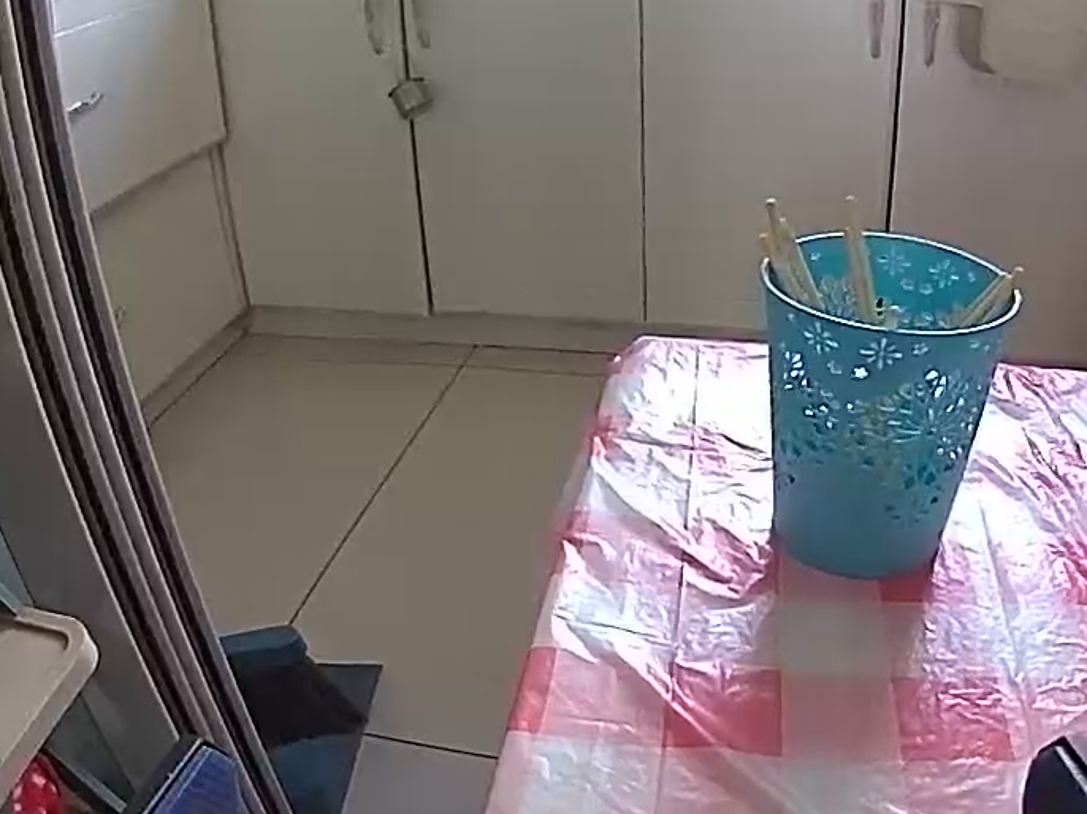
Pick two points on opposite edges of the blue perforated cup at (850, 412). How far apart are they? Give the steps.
True span ≈ 19.3 cm
Endpoints: (801, 559), (910, 237)
Apparent span = √((910 - 801)² + (559 - 237)²) = 340 px
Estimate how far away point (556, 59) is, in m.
1.339
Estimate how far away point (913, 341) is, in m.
0.430
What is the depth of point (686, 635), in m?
0.486
